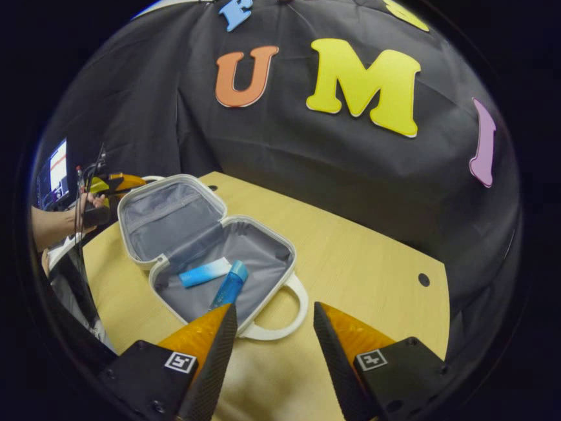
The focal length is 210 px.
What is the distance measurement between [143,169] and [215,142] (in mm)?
345

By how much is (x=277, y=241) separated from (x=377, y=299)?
0.26 metres

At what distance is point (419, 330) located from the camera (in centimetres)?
30.1

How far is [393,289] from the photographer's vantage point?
1.343 ft

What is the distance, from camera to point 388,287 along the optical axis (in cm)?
41.4

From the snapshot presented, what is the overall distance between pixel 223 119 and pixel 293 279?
61.7 cm

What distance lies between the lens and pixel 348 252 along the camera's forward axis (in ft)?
1.67

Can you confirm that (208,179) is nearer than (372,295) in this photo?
No

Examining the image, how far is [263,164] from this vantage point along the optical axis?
0.72m

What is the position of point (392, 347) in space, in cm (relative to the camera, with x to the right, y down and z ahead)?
(5.5, 7.0, 6.9)

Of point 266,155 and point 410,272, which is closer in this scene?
point 410,272

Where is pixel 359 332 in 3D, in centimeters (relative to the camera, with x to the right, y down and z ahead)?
(4.7, 7.6, 9.5)

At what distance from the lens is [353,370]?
63 millimetres

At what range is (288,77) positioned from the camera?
1.800 ft

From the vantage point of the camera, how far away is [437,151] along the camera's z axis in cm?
47.3

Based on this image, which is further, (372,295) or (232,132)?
(232,132)

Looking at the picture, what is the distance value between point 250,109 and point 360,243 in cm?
57.7
